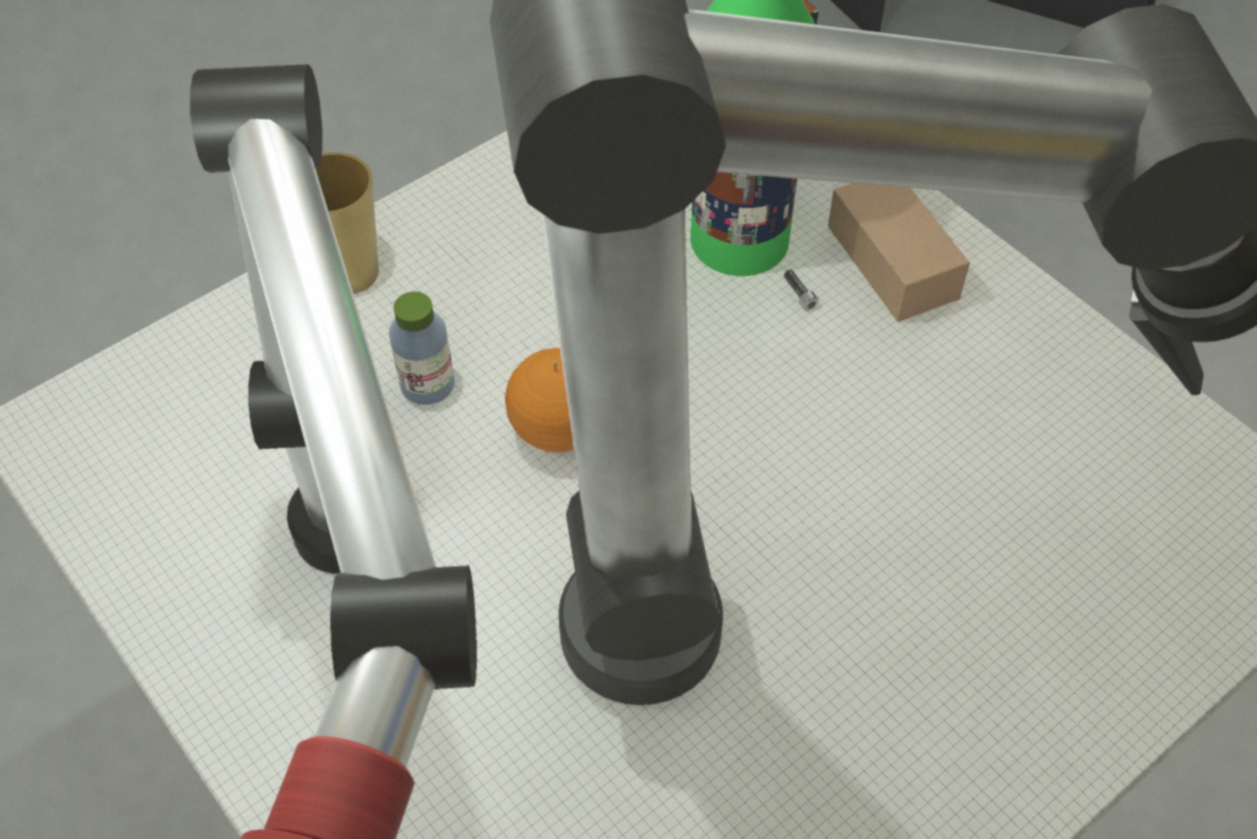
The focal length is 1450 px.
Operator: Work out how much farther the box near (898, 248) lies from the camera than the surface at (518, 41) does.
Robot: approximately 0.605 m
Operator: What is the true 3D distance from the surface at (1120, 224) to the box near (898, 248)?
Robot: approximately 0.515 m
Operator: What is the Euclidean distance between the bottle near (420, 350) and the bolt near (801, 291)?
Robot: approximately 0.333 m
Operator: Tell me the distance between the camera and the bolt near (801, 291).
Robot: approximately 1.238 m
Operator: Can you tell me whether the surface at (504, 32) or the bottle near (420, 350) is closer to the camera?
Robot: the surface at (504, 32)
